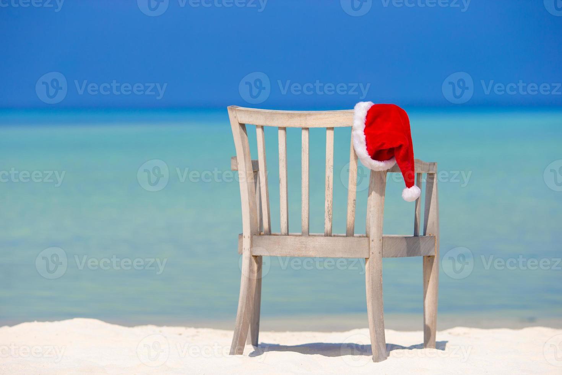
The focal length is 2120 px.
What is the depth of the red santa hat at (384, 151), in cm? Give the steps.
Endpoints: (390, 104), (406, 201)
Physical size ≈ 35.2 cm
Size in the image = √((406 - 390)² + (201 - 104)²) = 98 px
Depth = focal length · physical size / size in the image = 2120 · 35.2 / 98 = 761.5 cm
